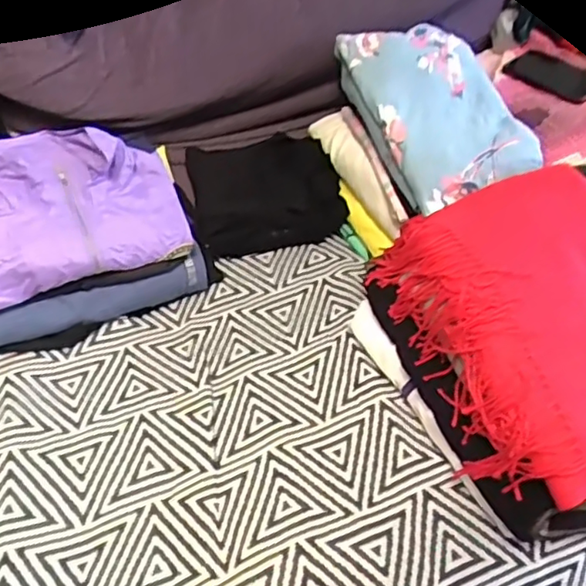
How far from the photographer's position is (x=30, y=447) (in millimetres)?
689

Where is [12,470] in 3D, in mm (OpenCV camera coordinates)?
(-301, 191, 661)

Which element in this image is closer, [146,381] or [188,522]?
[188,522]

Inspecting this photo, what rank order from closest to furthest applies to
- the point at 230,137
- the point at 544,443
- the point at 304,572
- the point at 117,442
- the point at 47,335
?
the point at 544,443
the point at 304,572
the point at 117,442
the point at 47,335
the point at 230,137

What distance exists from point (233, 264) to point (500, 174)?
0.39 m

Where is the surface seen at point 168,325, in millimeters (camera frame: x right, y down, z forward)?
(-169, 44, 836)

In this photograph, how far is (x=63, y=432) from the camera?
70.8 cm

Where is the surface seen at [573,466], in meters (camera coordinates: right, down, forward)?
(0.231, 0.143, 0.508)

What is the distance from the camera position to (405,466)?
0.68m

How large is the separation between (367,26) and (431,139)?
0.924 feet

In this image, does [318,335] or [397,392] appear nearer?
[397,392]

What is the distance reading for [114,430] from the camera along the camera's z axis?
0.71 m

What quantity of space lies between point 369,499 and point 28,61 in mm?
712

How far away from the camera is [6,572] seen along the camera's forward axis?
1.927 feet

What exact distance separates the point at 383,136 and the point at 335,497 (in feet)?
1.42

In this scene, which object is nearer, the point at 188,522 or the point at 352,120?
the point at 188,522

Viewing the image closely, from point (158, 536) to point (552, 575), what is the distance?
0.40m

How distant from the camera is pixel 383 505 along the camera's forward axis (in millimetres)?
636

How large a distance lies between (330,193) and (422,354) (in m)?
0.34

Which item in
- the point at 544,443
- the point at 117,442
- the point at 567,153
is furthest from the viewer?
the point at 567,153

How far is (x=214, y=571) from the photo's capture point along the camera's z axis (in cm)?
59.0

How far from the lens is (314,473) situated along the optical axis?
665 mm

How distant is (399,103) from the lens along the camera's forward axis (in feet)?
2.51
